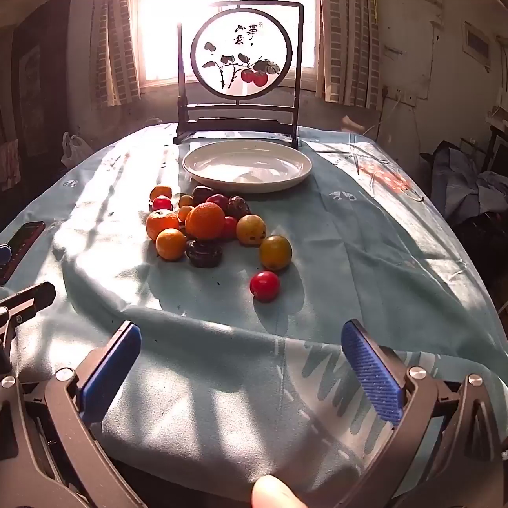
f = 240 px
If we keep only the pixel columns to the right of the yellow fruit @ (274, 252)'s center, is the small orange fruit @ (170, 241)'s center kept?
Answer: no
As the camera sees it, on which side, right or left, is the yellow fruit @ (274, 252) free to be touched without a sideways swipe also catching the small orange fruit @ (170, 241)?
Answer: right
